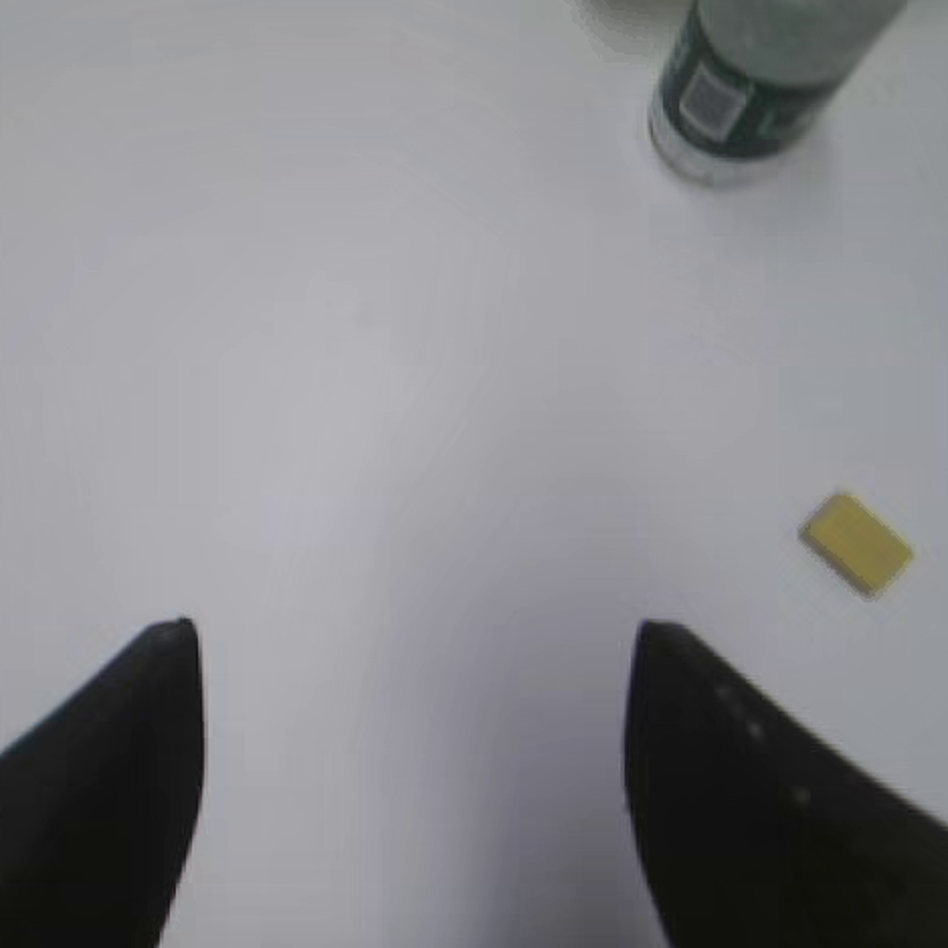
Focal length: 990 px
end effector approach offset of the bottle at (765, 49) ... 23.1 centimetres
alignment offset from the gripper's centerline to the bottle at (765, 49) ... 11.1 centimetres to the right; 7.4 centimetres up
